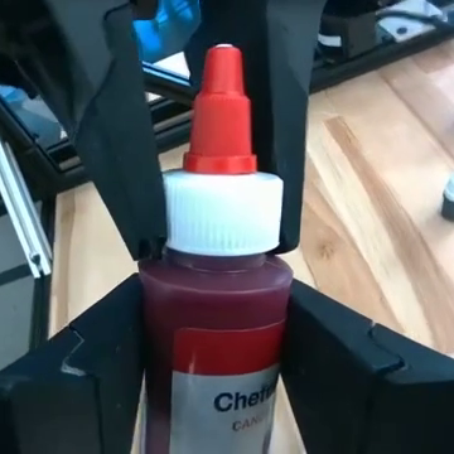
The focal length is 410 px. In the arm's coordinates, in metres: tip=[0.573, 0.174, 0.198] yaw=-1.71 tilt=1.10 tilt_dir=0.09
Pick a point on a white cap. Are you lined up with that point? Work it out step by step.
White cap: at (182, 226)
Spot straight below the gripper: (217, 296)
Offset right in the image ≈ 0.005 m, ignoring height (the point only appears left of the landing spot because of the viewpoint)
Offset up in the image ≈ -0.003 m
Image right, in the arm's axes = (cos(yaw), sin(yaw)) = (cos(-1.71), sin(-1.71)) = (-0.139, -0.990)
Image up, in the arm's axes = (-sin(yaw), cos(yaw)) = (0.990, -0.139)
Move = offset right × image right + offset up × image up = 0.005 × (-0.139, -0.990) + (-0.003) × (0.990, -0.139) = (-0.004, -0.005) m
Target = tip + move = (0.573, 0.174) + (-0.004, -0.005) = (0.569, 0.169) m
Distance to move = √((-0.004)² + (-0.005)²) = 0.006 m
Lined up (within 0.02 m)? 0.006 < 0.02, so yes
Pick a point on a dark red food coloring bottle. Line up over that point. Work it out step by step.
Dark red food coloring bottle: at (216, 314)
Spot straight below the gripper: (217, 296)
Offset right in the image ≈ 0.006 m
Offset up in the image ≈ -0.017 m
Image right, in the arm's axes = (cos(yaw), sin(yaw)) = (cos(-1.71), sin(-1.71)) = (-0.139, -0.990)
Image up, in the arm's axes = (-sin(yaw), cos(yaw)) = (0.990, -0.139)
Move = offset right × image right + offset up × image up = 0.006 × (-0.139, -0.990) + (-0.017) × (0.990, -0.139) = (-0.018, -0.004) m
Target = tip + move = (0.573, 0.174) + (-0.018, -0.004) = (0.555, 0.170) m
Distance to move = √((-0.018)² + (-0.004)²) = 0.018 m
Lined up already (within 0.02 m)? 0.018 < 0.02, so yes
